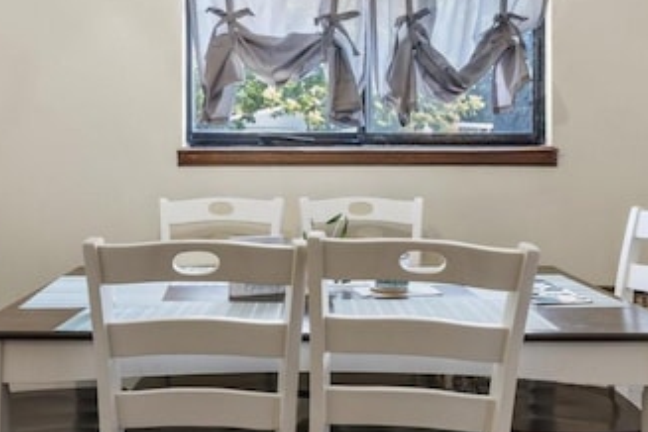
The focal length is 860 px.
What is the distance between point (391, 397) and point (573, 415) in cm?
65

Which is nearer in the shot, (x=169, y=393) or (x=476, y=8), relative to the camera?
(x=169, y=393)

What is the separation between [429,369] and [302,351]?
0.90 feet

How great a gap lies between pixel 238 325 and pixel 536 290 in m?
0.96

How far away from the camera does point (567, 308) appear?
2.06 metres

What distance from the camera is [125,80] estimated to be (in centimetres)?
311

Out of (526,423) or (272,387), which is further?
(272,387)

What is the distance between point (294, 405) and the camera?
170 centimetres

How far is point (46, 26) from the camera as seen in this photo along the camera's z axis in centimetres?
310

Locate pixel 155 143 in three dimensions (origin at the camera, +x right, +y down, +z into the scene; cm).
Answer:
(-61, -27, 312)

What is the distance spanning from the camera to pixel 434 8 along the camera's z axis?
3.04m

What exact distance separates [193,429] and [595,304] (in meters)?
1.01

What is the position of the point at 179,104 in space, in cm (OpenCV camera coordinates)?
(-53, -41, 311)

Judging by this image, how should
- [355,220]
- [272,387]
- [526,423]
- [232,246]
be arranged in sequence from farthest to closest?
1. [355,220]
2. [272,387]
3. [526,423]
4. [232,246]

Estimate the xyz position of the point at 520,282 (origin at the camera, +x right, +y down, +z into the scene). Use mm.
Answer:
(361, 121, 1573)

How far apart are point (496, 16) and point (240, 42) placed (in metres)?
0.93

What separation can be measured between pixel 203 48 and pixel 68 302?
51.5 inches

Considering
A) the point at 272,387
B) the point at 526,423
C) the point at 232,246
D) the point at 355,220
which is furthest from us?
the point at 355,220

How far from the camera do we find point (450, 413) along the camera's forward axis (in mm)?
1683

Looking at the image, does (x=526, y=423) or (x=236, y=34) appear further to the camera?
(x=236, y=34)

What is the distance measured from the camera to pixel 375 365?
1811 mm

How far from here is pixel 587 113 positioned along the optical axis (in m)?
3.07

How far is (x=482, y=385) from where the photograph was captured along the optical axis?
2540 millimetres
